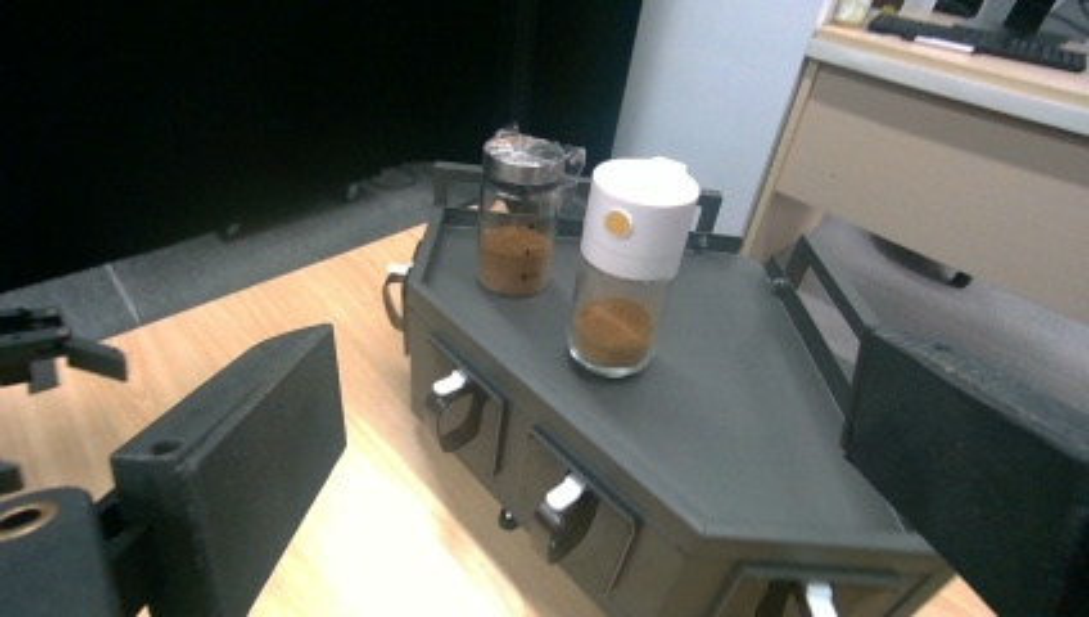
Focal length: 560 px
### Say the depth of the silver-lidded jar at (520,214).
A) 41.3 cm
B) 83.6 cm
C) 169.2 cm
A

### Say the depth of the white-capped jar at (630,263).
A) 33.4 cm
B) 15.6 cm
A

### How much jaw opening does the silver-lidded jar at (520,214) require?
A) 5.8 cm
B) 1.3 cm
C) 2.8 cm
A

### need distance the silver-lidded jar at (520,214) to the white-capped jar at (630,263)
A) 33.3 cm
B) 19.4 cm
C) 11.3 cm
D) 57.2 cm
C

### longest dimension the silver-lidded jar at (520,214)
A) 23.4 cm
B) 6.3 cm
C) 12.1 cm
C

